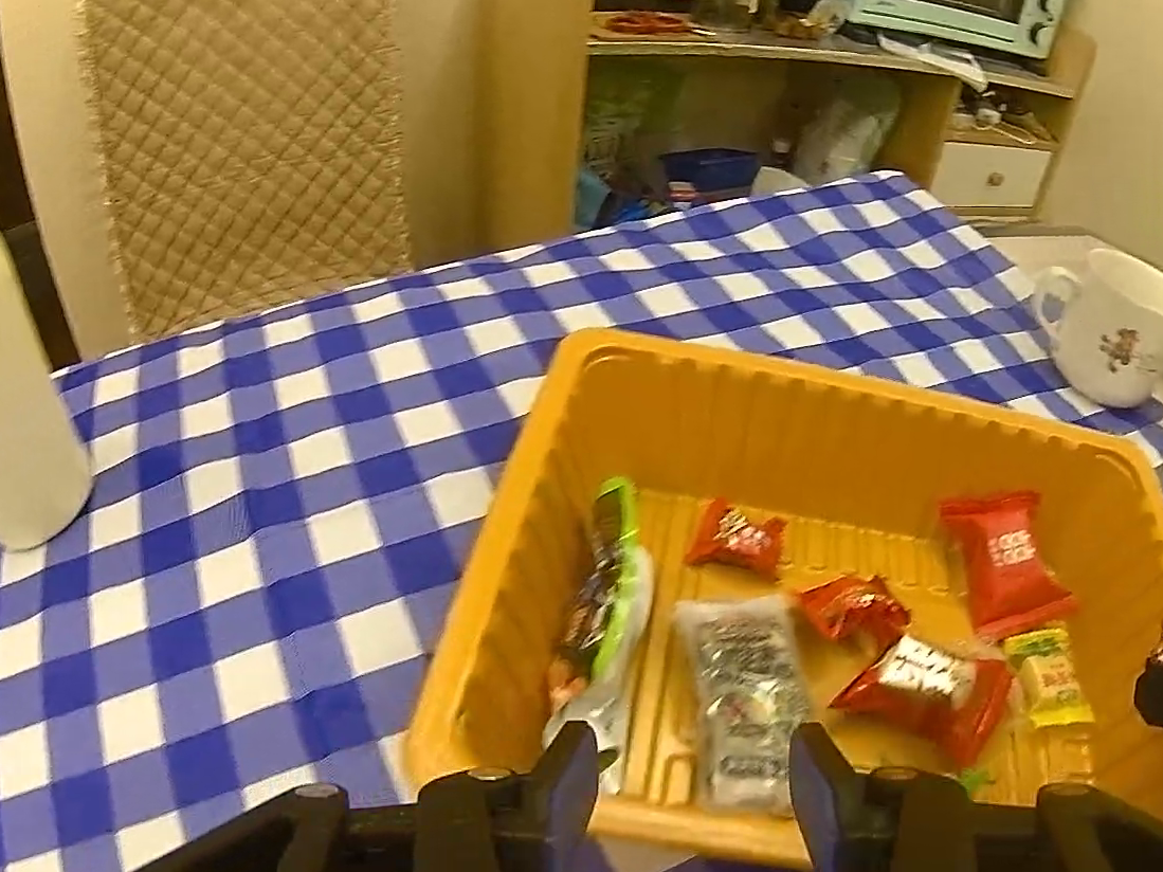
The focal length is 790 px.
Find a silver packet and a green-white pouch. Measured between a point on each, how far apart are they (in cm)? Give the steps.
Silver packet: at (743, 697), depth ~ 26.9 cm
Green-white pouch: at (602, 606), depth ~ 27.5 cm
Gap in the image plane ~ 5.8 cm
Depth gap = 27.5 - 26.9 = 0.6 cm
Total distance = sqrt(gap in the image plane**2 + depth gap**2) = sqrt(5.8**2 + 0.6**2) = 5.8 cm
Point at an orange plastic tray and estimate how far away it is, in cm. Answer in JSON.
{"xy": [829, 392], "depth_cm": 32.9}
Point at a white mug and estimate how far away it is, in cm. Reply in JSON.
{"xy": [1115, 328], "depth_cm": 43.2}
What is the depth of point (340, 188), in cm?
91.9
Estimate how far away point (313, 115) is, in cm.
83.2
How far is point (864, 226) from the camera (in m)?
0.567
